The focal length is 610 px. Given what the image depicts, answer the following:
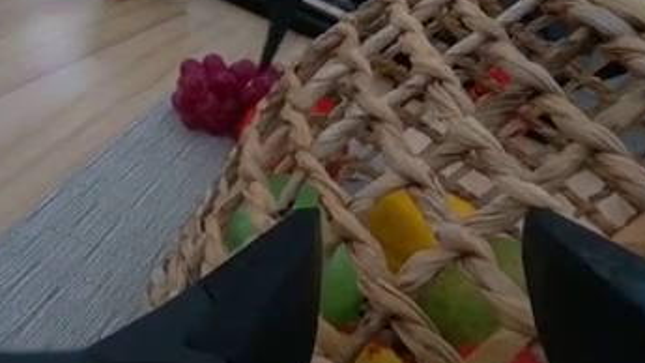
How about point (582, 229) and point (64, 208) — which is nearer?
point (582, 229)

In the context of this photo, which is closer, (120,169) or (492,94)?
(492,94)

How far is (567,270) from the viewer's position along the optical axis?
0.09 m

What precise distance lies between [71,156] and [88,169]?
15 mm

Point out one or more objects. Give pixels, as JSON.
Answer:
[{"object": "wicker wall", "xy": [616, 130]}]

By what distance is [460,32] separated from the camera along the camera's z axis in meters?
0.18

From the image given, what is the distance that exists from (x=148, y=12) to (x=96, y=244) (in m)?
0.37

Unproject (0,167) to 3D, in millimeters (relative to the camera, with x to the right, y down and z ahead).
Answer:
(-180, -9, 356)

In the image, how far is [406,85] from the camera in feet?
0.56

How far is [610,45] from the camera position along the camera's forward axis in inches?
5.81

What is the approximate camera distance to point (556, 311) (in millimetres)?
90

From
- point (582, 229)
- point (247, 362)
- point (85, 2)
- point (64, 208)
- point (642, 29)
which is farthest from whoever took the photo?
point (85, 2)

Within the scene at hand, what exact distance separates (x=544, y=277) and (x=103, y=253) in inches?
11.05

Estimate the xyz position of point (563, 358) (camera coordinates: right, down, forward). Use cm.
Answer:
(3.6, 2.6, 8.9)

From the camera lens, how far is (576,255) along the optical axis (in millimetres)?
82

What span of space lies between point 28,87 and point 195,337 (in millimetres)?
422

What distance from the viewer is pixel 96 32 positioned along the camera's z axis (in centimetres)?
54.4

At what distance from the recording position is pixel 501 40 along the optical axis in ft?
0.53
